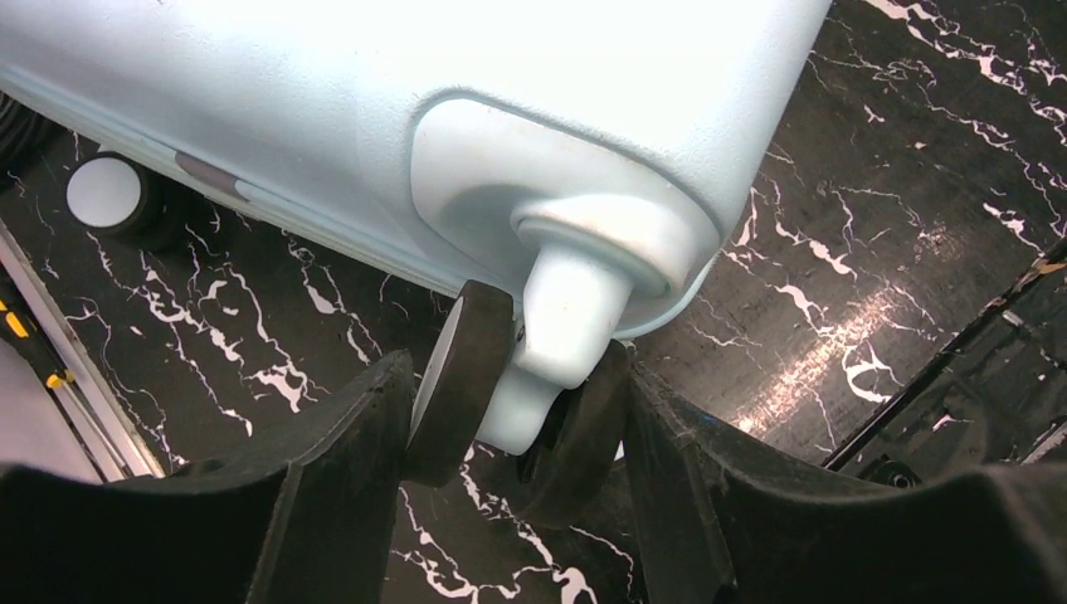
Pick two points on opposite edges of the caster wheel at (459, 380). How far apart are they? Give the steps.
Physical span ≈ 4.8 cm
Edges: (415, 481), (499, 290)
Span in pixels = √((499 - 415)² + (481 - 290)²) = 209 px
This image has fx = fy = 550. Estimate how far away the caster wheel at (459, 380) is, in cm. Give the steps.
Depth = focal length × physical span / span in pixels = 550 × 4.8 / 209 = 12.6 cm
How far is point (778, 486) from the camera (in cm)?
6.7
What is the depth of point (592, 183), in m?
0.114
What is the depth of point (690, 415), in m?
0.102
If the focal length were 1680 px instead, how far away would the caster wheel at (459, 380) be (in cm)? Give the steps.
Depth = focal length × physical span / span in pixels = 1680 × 4.8 / 209 = 38.6 cm
